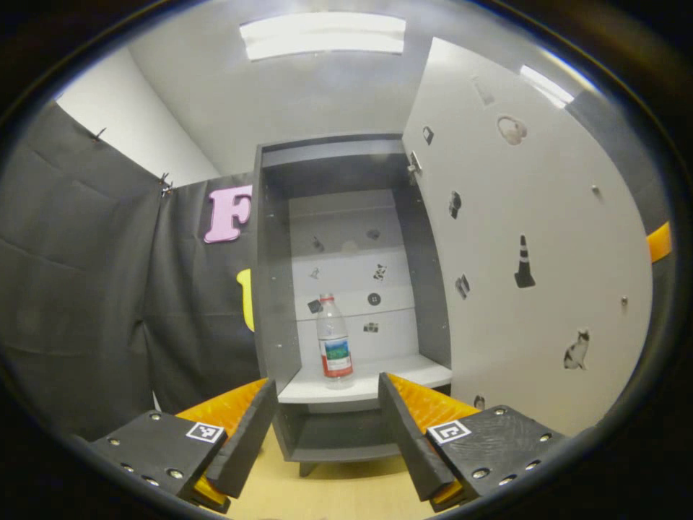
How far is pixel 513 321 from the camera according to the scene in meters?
0.222

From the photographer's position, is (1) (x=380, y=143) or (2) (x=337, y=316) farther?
(1) (x=380, y=143)

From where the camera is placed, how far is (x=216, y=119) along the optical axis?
1623mm

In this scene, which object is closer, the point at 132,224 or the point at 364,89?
the point at 132,224

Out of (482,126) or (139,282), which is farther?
(139,282)

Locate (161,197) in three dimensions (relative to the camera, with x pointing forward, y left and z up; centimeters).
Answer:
(100.0, 109.2, 43.4)

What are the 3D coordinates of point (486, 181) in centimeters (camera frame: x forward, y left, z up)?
(25.0, -18.9, 11.7)

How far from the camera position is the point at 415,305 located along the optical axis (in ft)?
2.210

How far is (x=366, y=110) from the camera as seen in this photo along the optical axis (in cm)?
182.7

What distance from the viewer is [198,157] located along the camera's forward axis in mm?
1924

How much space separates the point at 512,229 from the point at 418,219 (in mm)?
367

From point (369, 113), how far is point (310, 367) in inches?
94.88

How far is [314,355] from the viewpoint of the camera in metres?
0.632

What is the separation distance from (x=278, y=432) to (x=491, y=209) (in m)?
0.575

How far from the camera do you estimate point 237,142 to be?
2.051 meters

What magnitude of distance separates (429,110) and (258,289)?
1.656 feet

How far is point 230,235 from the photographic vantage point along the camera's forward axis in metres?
0.935

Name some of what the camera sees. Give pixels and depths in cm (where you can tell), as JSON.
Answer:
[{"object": "opened door", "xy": [538, 252]}, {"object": "cabinet", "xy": [271, 289], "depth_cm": 47.1}]
